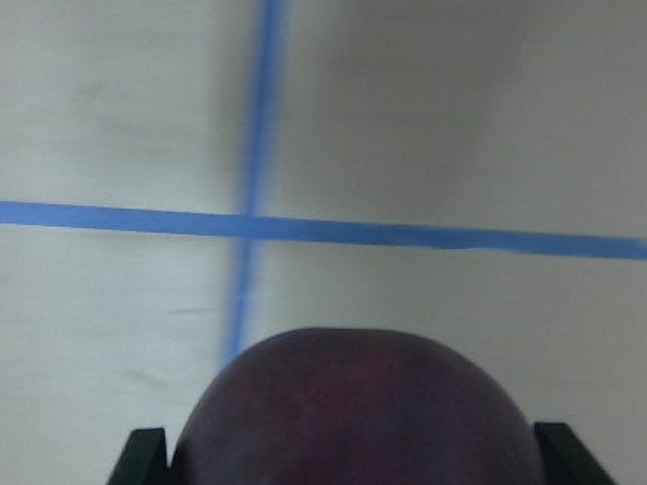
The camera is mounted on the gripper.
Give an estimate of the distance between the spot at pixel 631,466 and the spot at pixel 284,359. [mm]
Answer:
278 mm
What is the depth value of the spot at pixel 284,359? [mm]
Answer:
161 mm
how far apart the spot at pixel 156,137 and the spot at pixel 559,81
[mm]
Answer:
169 mm
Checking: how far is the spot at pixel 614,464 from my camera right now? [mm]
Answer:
367 mm
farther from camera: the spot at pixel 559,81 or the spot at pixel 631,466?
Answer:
the spot at pixel 631,466
